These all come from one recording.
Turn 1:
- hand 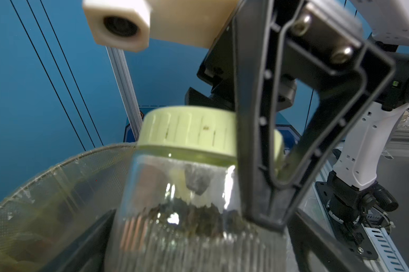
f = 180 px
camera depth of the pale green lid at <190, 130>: 3 inches
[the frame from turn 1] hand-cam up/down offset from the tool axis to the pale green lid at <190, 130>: 2 inches up
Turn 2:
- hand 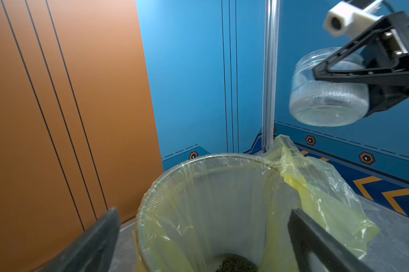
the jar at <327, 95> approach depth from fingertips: 5 inches
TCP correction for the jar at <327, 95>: 5 inches right, 1 inch up
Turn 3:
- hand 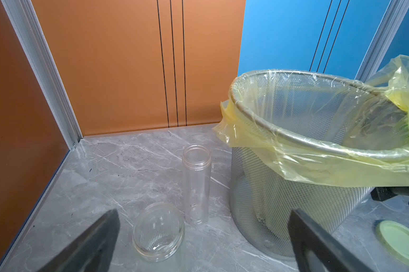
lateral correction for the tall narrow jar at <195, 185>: left
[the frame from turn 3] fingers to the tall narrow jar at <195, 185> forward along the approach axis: 7 inches
